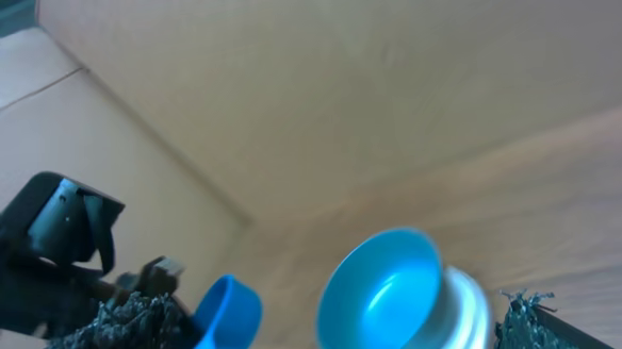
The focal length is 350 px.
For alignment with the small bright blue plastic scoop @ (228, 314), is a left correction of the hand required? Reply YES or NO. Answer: YES
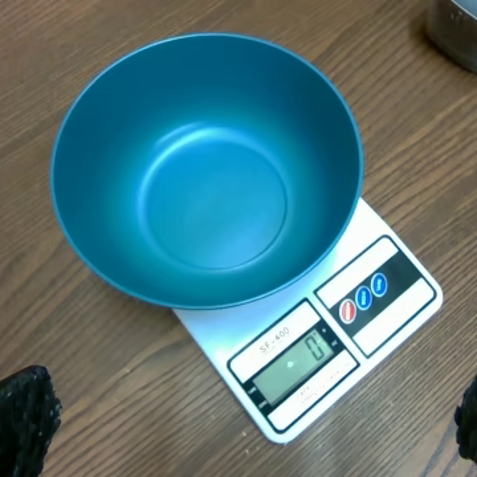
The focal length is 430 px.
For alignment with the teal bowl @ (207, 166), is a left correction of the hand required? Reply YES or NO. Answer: YES
